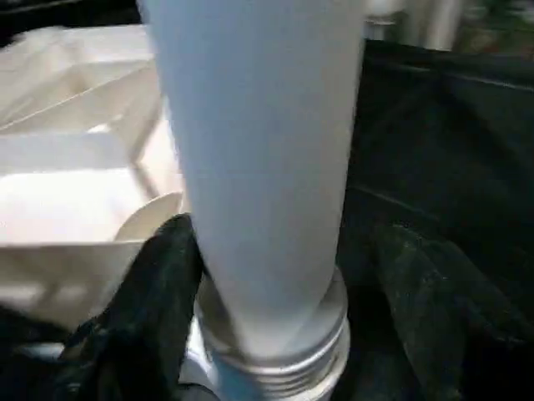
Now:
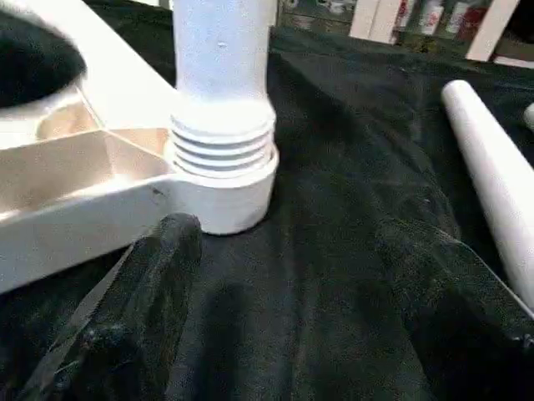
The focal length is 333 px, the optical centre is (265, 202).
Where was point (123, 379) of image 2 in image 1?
on the gripper
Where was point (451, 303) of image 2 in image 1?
on the gripper
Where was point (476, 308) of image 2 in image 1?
on the gripper
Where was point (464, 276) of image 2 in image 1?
on the gripper
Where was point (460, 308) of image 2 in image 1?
on the gripper
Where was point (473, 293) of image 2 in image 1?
on the gripper
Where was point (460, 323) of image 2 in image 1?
on the gripper
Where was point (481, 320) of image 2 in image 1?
on the gripper
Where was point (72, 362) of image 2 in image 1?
on the gripper
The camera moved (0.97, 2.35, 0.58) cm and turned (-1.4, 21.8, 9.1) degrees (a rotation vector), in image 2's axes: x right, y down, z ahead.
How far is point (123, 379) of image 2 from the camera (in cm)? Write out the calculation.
In image 1: it moves with the camera, so can't triangulate
Estimated depth ~ 5.7 cm
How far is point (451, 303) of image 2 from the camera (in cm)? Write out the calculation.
In image 1: it moves with the camera, so can't triangulate
Estimated depth ~ 6.6 cm
